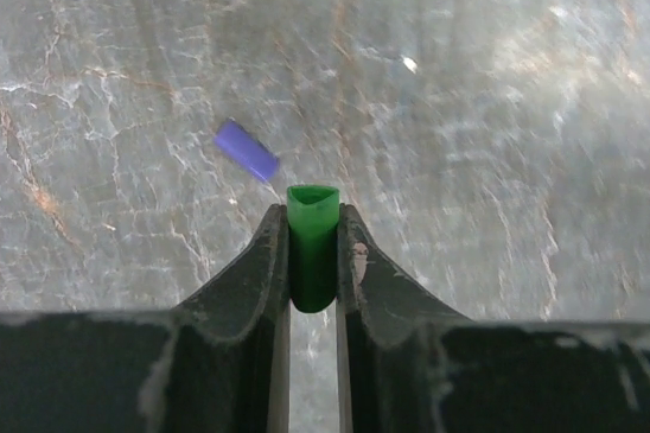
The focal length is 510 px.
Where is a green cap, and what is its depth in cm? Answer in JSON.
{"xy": [312, 235], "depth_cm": 12.4}
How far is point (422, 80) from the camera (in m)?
0.21
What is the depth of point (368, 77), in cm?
21.4
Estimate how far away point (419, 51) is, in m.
0.21
